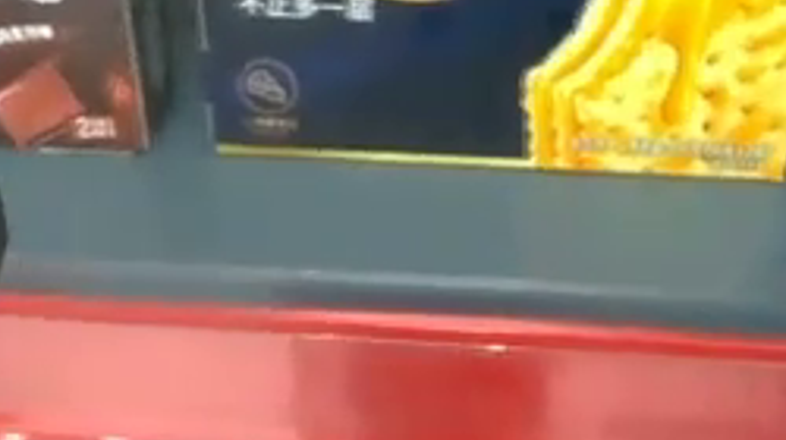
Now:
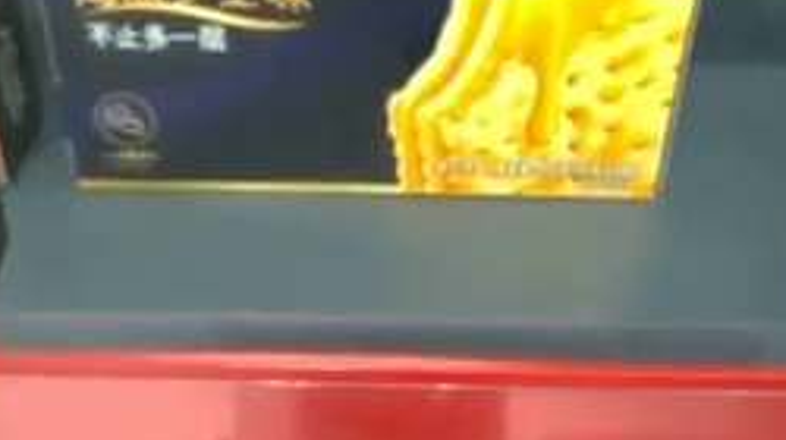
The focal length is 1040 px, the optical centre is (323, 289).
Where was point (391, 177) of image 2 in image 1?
[522, 151]
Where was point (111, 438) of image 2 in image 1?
[252, 390]
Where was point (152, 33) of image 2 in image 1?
[302, 2]
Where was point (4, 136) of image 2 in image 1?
[148, 100]
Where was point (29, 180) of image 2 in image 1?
[168, 144]
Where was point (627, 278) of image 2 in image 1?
[760, 255]
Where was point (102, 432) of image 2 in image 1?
[243, 384]
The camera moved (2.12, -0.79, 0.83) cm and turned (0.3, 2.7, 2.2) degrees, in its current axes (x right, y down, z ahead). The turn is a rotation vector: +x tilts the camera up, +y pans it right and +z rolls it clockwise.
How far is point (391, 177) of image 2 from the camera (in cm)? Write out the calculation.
In image 1: (522, 151)
Lens distortion: small
Corrected for the turn = (522, 151) rotated by (-0.3, -2.7, -2.2) degrees = (466, 151)
Disparity in x = 466 - 391 = 75 px
Pixels from centre = 466 - 323 = 143 px
Depth = (focal length * move right - pixels from centre * move ahead) / disparity = (1040 * 2.12 - 143 * 0.83) / 75 = (2204.8 - 118.69) / 75 = 2086.11 / 75 = 27.8 cm
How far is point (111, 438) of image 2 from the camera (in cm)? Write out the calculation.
In image 1: (252, 390)
Lens distortion: small
Corrected for the turn = (252, 390) rotated by (-0.3, -2.7, -2.2) degrees = (207, 400)
Disparity in x = 207 - 111 = 96 px
Pixels from centre = 207 - 323 = -116 px
Depth = (focal length * move right - pixels from centre * move ahead) / disparity = (1040 * 2.12 - (-116) * 0.83) / 96 = (2204.8 - (-96.28)) / 96 = 2301.08 / 96 = 24.0 cm
